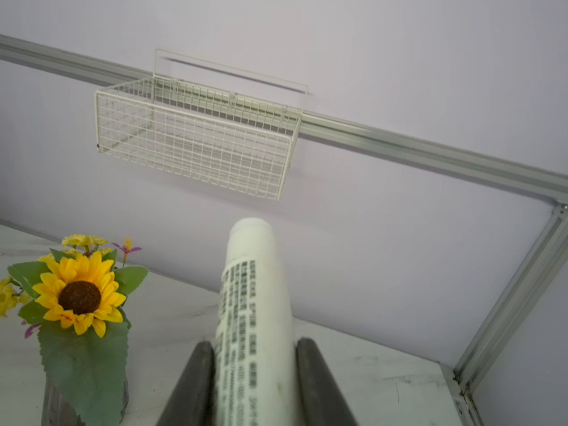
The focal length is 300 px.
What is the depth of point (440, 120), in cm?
47.4
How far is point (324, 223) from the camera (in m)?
0.579
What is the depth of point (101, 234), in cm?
70.2
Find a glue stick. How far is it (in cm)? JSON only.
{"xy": [254, 276], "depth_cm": 10.2}
